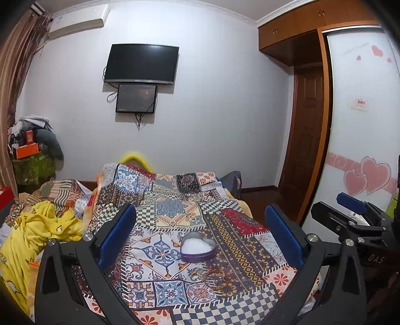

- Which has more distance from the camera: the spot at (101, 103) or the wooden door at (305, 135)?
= wooden door at (305, 135)
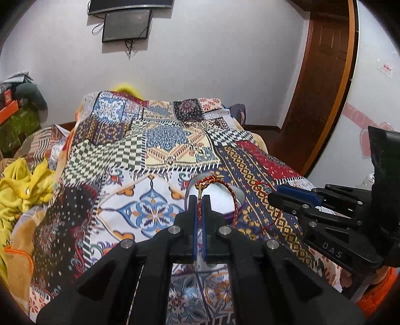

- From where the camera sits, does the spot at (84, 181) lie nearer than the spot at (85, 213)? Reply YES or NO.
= NO
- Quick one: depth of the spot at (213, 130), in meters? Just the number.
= 0.47
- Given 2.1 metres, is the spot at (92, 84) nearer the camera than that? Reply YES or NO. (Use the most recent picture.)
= YES
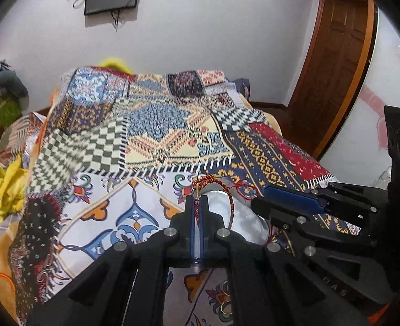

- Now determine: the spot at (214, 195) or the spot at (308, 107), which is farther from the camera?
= spot at (308, 107)
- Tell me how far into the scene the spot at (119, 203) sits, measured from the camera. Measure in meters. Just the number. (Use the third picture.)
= 0.17
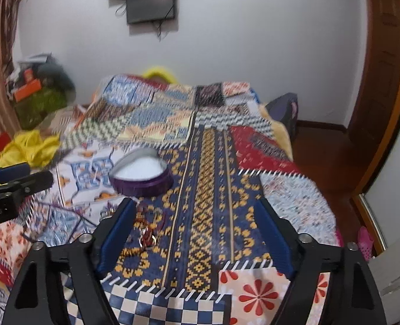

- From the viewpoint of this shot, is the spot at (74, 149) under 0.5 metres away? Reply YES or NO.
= YES
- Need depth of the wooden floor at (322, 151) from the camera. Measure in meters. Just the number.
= 1.40
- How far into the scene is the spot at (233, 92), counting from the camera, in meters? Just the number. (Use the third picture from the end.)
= 1.56
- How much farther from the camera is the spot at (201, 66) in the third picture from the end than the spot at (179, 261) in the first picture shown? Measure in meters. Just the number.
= 0.94
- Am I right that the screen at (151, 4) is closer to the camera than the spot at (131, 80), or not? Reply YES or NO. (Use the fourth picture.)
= NO
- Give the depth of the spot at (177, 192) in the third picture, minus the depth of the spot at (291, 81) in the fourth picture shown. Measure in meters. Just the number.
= -1.18
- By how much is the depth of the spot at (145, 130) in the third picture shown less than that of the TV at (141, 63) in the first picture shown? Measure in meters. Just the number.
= 0.95
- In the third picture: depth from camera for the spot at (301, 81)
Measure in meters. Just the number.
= 1.52
